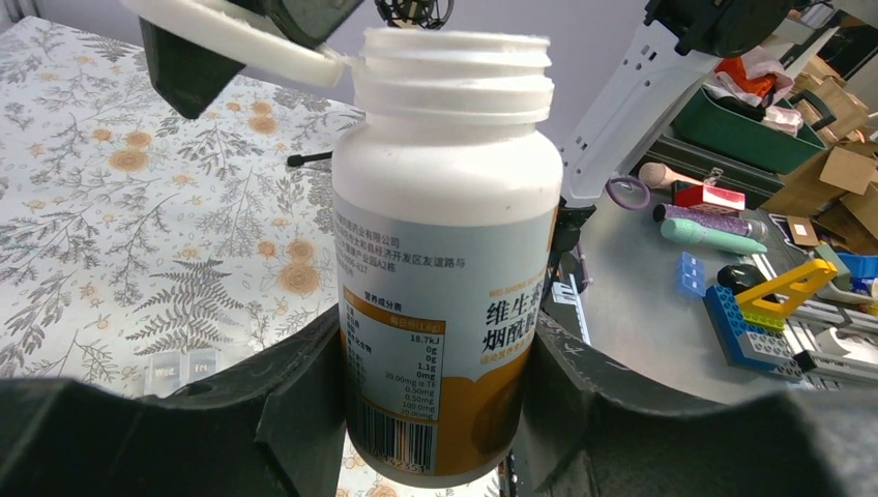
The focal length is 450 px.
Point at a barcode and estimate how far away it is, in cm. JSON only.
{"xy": [398, 440], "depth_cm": 10.4}
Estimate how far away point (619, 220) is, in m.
0.788
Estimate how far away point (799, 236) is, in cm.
267.3
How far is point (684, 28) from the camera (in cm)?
38.3
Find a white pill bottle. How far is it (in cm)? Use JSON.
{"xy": [446, 165], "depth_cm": 7.7}
